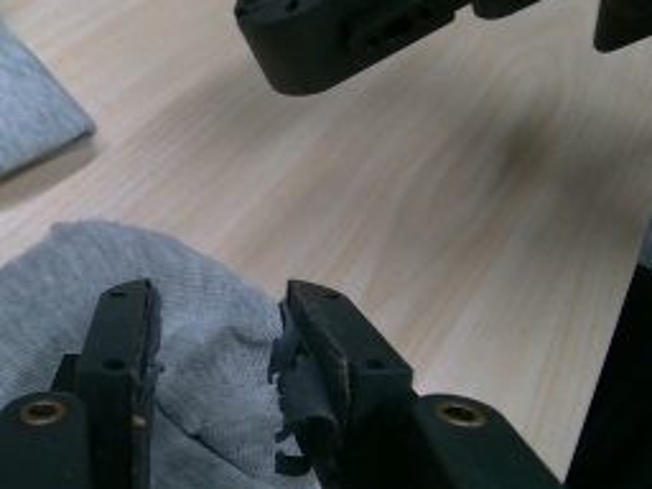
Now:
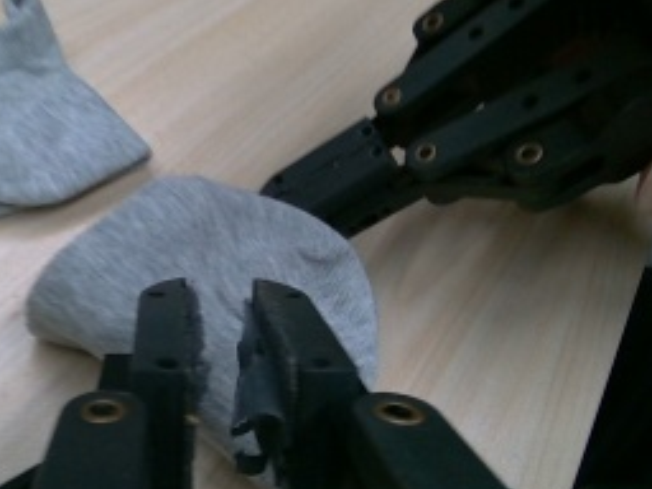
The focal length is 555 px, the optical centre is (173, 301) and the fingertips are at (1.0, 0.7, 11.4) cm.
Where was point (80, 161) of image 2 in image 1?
[7, 136]
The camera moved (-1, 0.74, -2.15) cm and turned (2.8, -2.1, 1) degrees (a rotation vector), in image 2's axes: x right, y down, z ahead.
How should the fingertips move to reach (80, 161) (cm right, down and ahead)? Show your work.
In image 1: (7, 136)
Lens distortion: small
Corrected for the turn = (7, 136) rotated by (-2.8, 2.1, -1) degrees = (28, 169)
Shift in x = 28 − 80 = -52 px
Pixels from centre = 28 − 173 = -145 px
Depth = (focal length × move right − pixels from centre × move ahead) ÷ shift = (555 × (-1) − (-145) × (-2.15)) ÷ (-52) = (-555 − 311.75) ÷ (-52) = -866.75 ÷ (-52) = 16.7 cm
Right of the camera = (x − centre x) × depth ÷ focal length = (80 − 173) × 16.7 ÷ 555 = -2.8 cm
Down from the camera = (y − centre y) × depth ÷ focal length = (161 − 301) × 16.7 ÷ 555 = -4.2 cm
Offset = (right, down, depth) − fingertips = (-2.8, -4.2, 16.7) − (1.0, 0.7, 11.4) = (-3.8, -4.9, 5.3) cm
Is that point where the fingertips would close? no
